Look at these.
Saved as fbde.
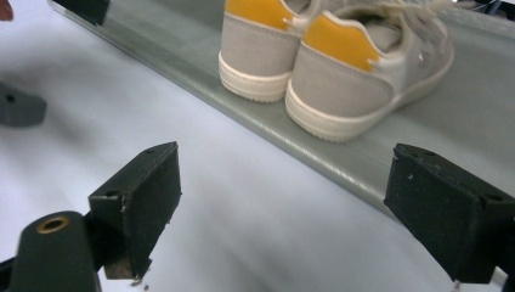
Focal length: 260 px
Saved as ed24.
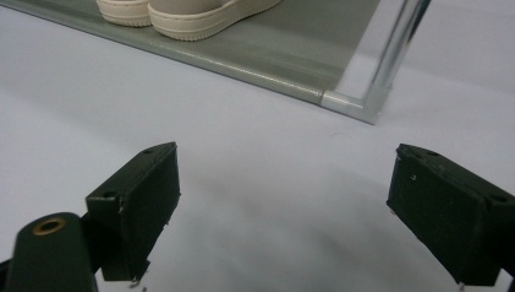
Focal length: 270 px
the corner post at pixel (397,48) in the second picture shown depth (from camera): 5.2 inches.
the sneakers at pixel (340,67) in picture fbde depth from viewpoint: 5.5 inches.
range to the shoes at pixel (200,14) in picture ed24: 8.2 inches.
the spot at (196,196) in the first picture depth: 5.9 inches.
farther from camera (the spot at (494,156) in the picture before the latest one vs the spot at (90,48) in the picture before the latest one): The spot at (90,48) in the picture before the latest one.
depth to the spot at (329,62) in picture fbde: 5.5 inches.
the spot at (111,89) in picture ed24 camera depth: 7.5 inches.
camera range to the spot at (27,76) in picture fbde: 8.4 inches.
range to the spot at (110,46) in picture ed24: 8.9 inches.
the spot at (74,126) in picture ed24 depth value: 6.6 inches.
